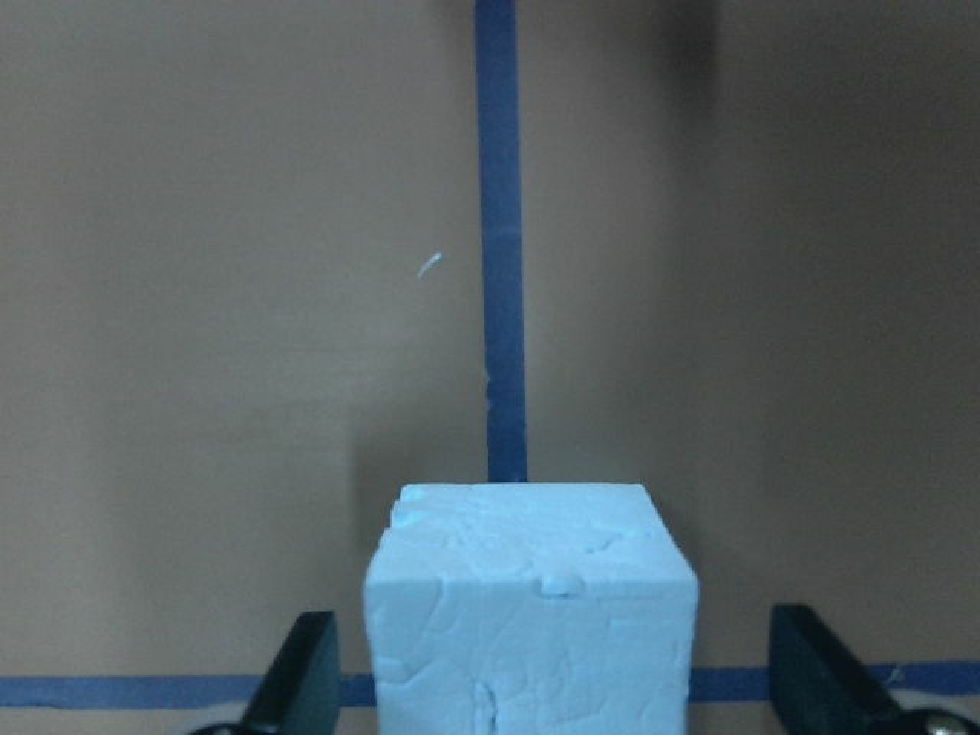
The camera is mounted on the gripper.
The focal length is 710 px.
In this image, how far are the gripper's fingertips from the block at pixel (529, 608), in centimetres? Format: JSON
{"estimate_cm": 3.9}
